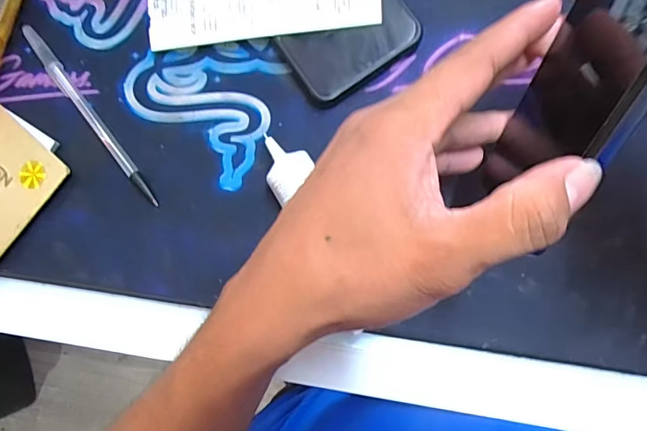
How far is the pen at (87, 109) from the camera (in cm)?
31.8
